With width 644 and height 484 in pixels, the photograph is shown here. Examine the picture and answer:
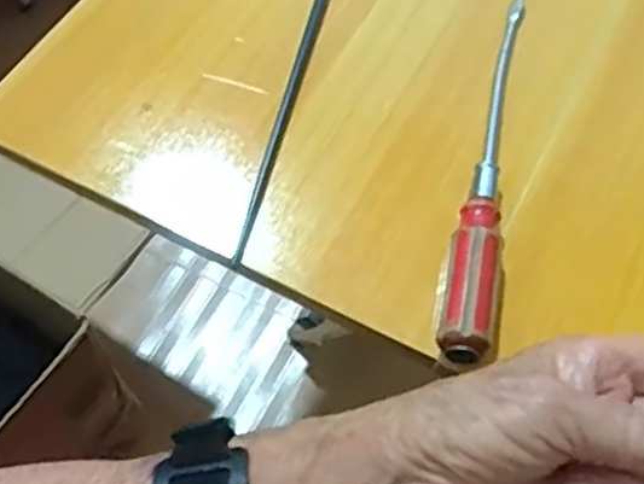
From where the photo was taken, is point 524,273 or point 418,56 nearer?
point 524,273

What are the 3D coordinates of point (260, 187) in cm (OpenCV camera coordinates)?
(-3.3, -2.9, 42.8)

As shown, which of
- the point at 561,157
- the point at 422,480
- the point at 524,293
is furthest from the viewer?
the point at 561,157

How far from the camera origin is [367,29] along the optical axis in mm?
490

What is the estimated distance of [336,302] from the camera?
1.305ft

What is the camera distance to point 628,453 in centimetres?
25.7

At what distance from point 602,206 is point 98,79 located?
293 mm

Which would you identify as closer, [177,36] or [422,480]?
[422,480]

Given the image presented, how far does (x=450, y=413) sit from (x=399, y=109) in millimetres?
233

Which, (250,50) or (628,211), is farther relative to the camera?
(250,50)

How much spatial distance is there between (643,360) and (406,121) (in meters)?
0.208

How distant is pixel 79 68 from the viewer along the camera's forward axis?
0.468 m

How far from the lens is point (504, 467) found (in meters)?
0.262

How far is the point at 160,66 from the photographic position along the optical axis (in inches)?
18.55

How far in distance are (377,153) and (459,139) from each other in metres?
0.047

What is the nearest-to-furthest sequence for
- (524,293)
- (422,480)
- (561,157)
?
(422,480) → (524,293) → (561,157)

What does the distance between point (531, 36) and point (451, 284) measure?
191mm

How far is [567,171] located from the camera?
1.432 feet

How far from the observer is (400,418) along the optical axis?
27.8 centimetres

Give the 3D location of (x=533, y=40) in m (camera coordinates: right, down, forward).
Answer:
(0.127, -0.122, 0.485)

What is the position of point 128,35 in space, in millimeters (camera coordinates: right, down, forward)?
(-118, -126, 483)

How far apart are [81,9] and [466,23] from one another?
24.1 centimetres

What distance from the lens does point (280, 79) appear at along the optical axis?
465 millimetres
